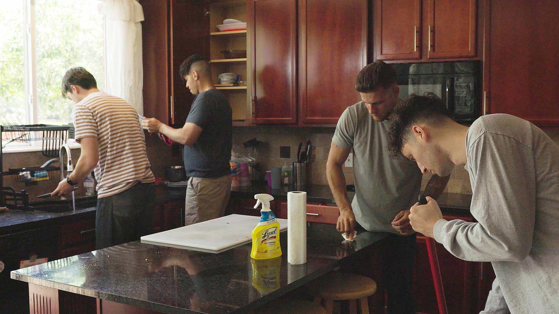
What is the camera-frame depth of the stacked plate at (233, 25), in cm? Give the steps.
Edge pixels: (216, 26), (246, 24)
Actual size across the line of sight ≈ 25.5 cm
Size in the image = √((246 − 216)² + (26 − 24)²) = 30 px
Focal length ≈ 500 px
Distance from the camera = focal length × actual size / size in the image = 500 × 25.5 / 30 = 425.0 cm
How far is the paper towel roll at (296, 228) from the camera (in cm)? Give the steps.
Edge pixels: (296, 191), (296, 265)
Actual size across the line of sight ≈ 25.1 cm
Size in the image = 265 − 191 = 74 px
Distance from the camera = focal length × actual size / size in the image = 500 × 25.1 / 74 = 169.6 cm
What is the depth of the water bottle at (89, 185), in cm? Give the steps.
Edge pixels: (89, 174), (92, 195)
Actual size across the line of sight ≈ 15.0 cm
Size in the image = √((92 − 89)² + (195 − 174)²) = 21 px
Distance from the camera = focal length × actual size / size in the image = 500 × 15.0 / 21 = 357.1 cm
